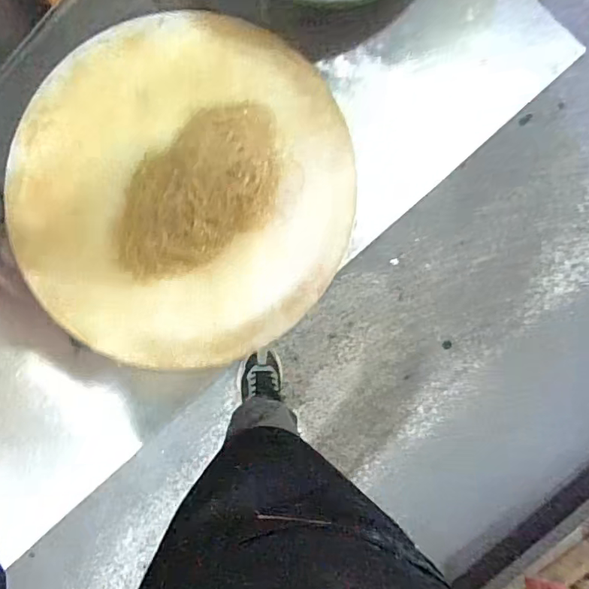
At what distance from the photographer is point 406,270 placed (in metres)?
1.45

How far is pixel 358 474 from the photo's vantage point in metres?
1.37

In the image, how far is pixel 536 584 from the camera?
0.63m

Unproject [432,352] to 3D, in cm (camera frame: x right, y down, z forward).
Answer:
(35.6, 16.4, 143.7)

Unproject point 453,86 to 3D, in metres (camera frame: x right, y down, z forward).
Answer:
(0.178, -0.239, 0.660)

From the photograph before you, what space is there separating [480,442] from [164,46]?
1.23m

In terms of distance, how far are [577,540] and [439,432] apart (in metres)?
0.37

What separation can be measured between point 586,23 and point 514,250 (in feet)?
1.93

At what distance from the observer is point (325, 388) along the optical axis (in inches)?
54.97

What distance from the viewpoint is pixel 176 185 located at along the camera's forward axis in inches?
22.38

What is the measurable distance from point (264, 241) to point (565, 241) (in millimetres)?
1161

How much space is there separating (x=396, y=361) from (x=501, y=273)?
0.37m

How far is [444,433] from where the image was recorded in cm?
141.3

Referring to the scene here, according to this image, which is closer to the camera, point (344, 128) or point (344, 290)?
point (344, 128)

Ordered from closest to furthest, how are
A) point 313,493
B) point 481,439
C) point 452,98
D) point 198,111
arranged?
point 313,493 → point 198,111 → point 452,98 → point 481,439

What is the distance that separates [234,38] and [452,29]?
257mm

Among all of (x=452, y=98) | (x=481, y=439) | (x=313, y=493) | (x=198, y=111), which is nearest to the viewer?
(x=313, y=493)

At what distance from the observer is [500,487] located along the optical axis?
137.9 centimetres

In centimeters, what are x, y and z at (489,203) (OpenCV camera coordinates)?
(51.2, -23.6, 151.7)

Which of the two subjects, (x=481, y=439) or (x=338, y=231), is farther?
(x=481, y=439)

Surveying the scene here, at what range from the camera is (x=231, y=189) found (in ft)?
1.90

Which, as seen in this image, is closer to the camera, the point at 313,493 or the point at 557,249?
the point at 313,493

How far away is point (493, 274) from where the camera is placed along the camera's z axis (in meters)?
1.49
